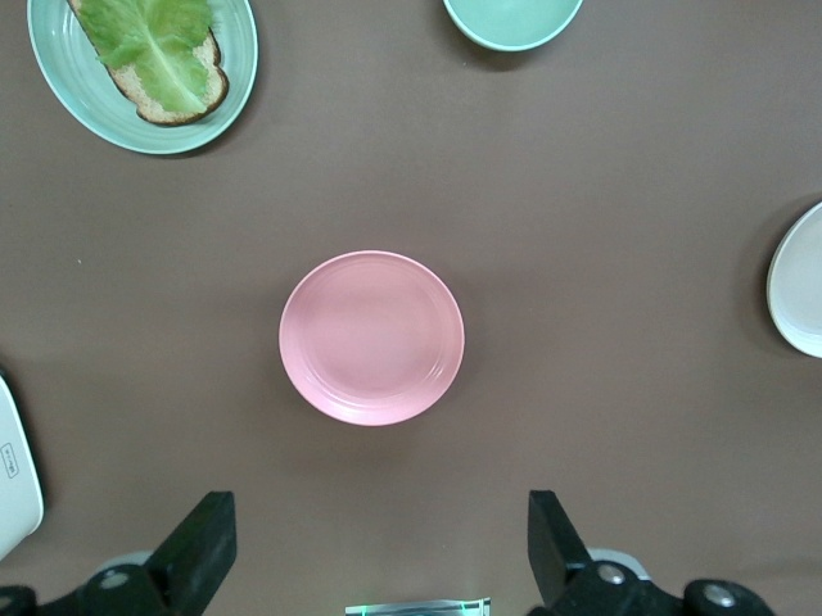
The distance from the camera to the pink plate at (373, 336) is 0.558 metres.
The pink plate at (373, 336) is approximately 0.197 metres in width.
